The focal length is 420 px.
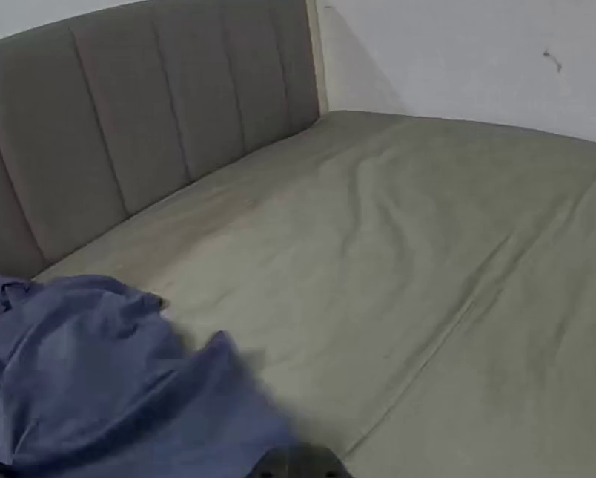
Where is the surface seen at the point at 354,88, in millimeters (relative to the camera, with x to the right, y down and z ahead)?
(149, -399, 1070)

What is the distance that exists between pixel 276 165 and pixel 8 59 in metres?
0.503

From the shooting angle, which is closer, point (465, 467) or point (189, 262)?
point (465, 467)

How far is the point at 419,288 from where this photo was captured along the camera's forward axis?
425mm

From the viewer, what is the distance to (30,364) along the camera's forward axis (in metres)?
0.361

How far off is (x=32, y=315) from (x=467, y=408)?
452 mm

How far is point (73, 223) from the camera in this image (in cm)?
60.4

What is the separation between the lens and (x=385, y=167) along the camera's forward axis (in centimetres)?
71.3

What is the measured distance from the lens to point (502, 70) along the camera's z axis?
2.690 ft

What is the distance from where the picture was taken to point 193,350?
39.1cm

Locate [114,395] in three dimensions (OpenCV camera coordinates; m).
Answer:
(-0.162, 0.134, 0.329)

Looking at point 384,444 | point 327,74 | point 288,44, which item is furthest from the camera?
point 327,74

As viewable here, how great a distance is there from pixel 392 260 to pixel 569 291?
0.661ft

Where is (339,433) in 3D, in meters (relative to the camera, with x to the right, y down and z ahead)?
(0.031, 0.145, 0.290)

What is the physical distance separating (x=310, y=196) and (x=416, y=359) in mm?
364

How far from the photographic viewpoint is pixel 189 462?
28.0cm

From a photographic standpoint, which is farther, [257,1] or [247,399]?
[257,1]

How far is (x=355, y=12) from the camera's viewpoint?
0.958 m

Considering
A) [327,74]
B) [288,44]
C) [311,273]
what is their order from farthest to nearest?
1. [327,74]
2. [288,44]
3. [311,273]

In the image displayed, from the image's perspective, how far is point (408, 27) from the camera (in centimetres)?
90.2

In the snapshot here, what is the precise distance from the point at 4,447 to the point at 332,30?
43.00 inches

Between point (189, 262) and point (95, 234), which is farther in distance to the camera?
point (95, 234)

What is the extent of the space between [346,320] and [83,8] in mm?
1906
